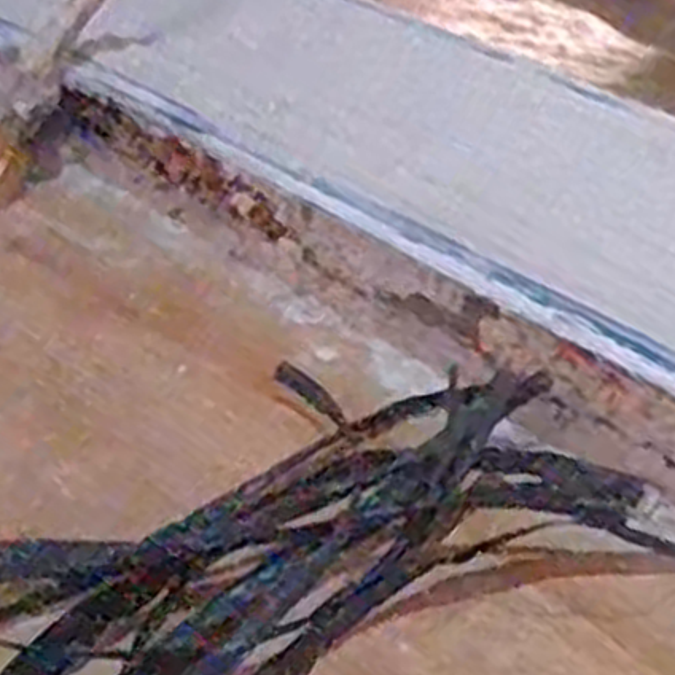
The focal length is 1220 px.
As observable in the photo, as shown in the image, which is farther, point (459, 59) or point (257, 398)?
point (459, 59)

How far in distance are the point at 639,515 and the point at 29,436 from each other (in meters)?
0.292

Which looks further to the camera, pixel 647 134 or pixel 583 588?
pixel 647 134

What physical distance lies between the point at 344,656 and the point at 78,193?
1.259 ft

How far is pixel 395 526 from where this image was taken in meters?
0.539

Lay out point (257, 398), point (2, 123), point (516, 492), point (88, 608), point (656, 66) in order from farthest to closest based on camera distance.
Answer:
point (656, 66)
point (2, 123)
point (257, 398)
point (516, 492)
point (88, 608)

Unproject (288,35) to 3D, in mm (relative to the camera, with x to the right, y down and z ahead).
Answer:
(-32, -196, 808)

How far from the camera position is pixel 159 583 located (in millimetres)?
508

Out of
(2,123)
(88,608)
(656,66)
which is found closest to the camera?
(88,608)

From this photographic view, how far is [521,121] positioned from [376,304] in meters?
0.197

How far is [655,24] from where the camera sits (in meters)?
2.705

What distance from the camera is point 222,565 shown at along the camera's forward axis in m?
0.517

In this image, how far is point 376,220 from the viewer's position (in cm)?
63.6

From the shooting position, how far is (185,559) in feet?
1.699

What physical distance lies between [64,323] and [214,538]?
19.3 centimetres

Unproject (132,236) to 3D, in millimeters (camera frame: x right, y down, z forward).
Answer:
(-123, -60, 734)

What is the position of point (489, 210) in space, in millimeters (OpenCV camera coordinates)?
(100, -83, 813)

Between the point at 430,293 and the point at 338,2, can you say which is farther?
the point at 338,2

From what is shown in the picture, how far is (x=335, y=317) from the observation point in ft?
2.198

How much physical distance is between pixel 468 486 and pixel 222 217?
0.839 ft

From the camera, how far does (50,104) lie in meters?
0.766

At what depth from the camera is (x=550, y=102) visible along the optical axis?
78.3 cm

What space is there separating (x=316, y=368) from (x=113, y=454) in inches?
4.61
